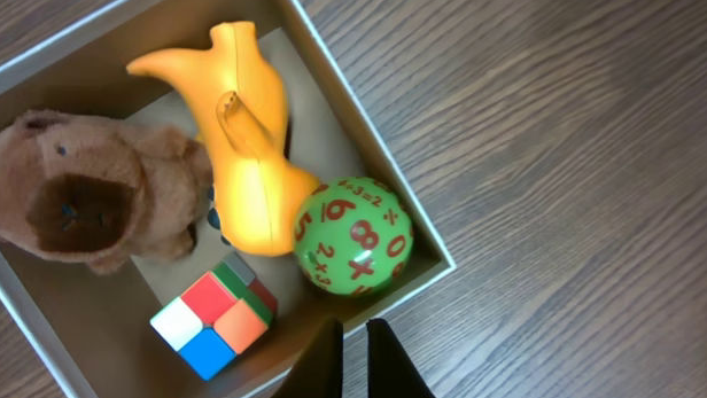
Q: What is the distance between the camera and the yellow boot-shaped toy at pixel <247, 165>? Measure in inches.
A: ~8.2 inches
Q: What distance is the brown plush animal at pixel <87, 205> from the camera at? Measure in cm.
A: ~17.1 centimeters
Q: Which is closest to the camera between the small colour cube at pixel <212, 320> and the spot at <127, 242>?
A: The spot at <127, 242>
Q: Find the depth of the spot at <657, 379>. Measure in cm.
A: ~28.9 centimeters
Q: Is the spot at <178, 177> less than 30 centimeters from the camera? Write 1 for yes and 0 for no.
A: 1
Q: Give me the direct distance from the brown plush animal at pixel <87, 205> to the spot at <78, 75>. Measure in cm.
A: ~7.5 centimeters
